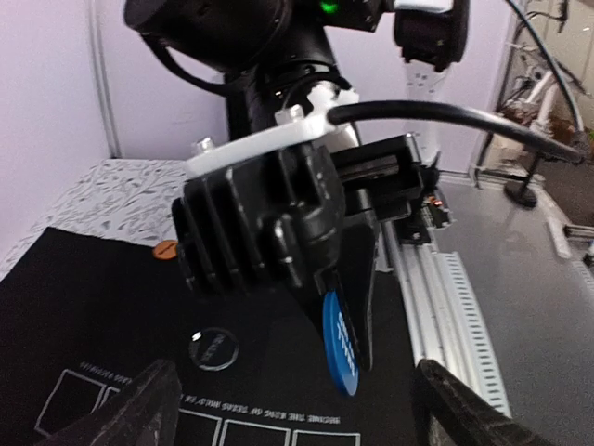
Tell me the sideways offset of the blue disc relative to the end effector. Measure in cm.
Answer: 2.0 centimetres right
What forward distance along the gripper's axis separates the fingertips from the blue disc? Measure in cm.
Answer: around 1.9 centimetres
